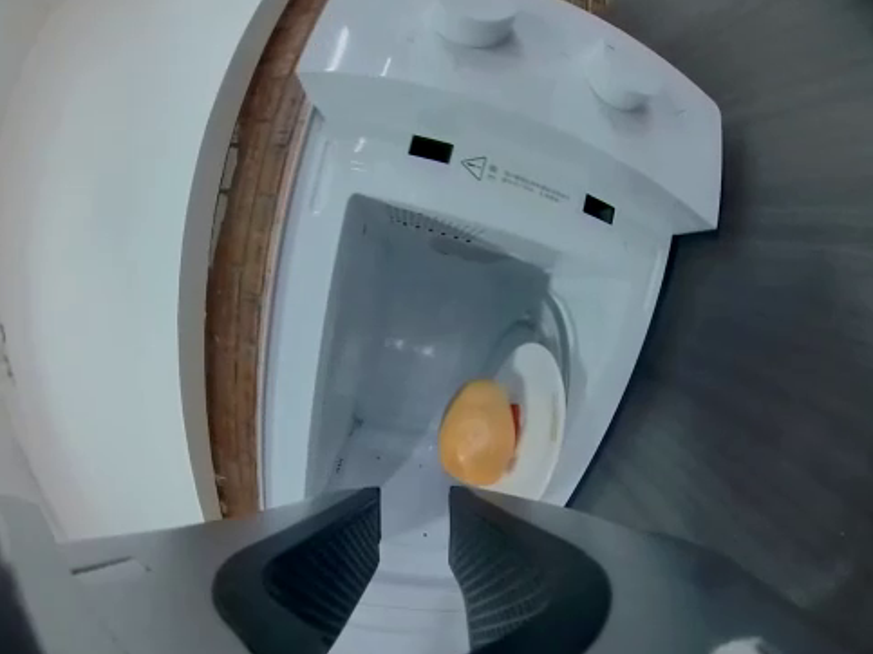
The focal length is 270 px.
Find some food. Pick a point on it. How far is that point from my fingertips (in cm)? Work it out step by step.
Where the fingertips would meet: at (397, 485), depth ≈ 10.7 cm
Food: at (474, 429), depth ≈ 21.1 cm
Ahead = object depth - fingertip depth = 21.1 - 10.7 = 10.4 cm
Right of the fingertips ≈ 5.5 cm
Down from the fingertips ≈ 0.5 cm
Distance = √(ahead² + right² + down²) = √(10.4² + 5.5² + 0.5²) = 11.8 cm
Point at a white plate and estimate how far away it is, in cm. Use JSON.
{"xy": [541, 411], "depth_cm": 19.9}
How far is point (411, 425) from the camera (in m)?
0.431
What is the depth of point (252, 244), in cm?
58.6
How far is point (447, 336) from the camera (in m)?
0.381
